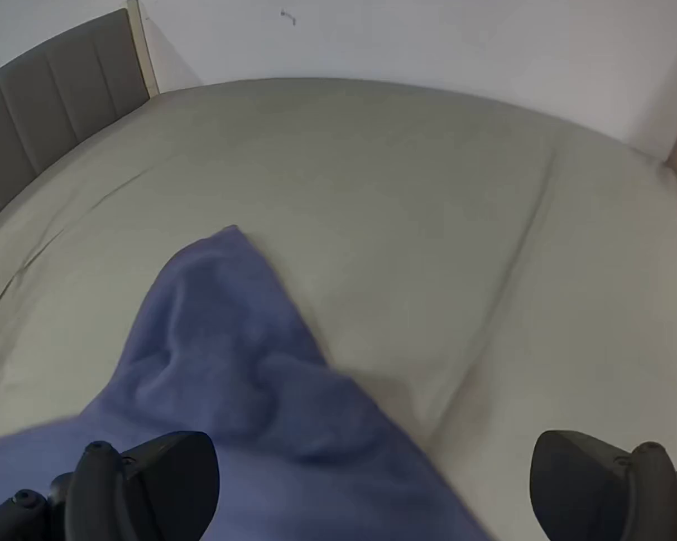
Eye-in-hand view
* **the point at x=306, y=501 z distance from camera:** 13.1 cm
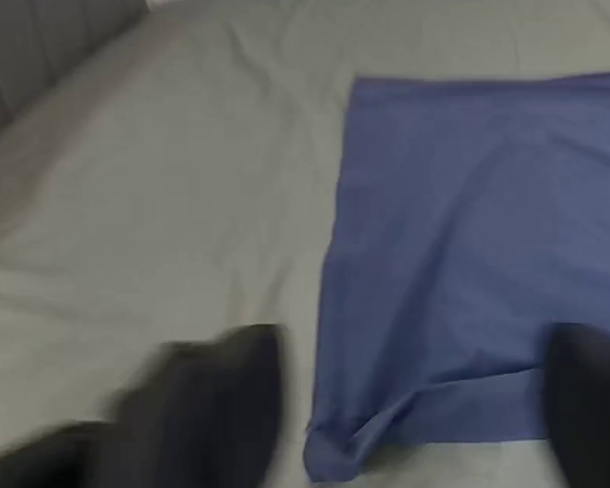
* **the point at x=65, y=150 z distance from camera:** 56.0 cm
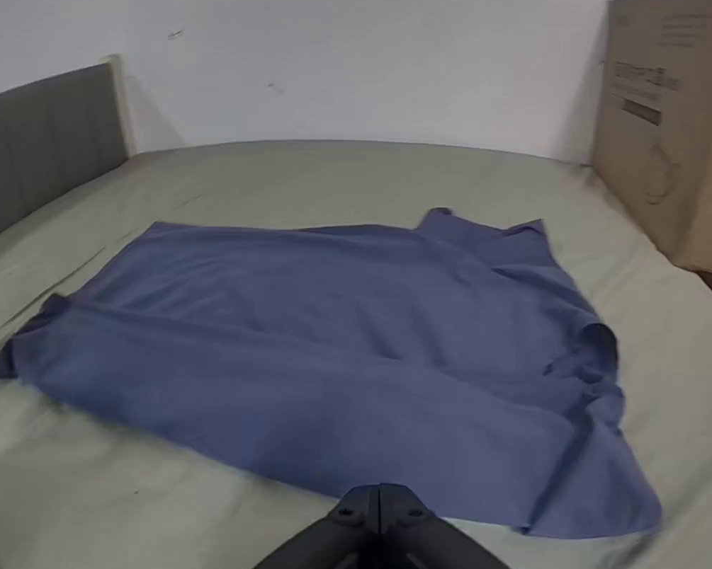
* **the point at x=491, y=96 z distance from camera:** 100.4 cm
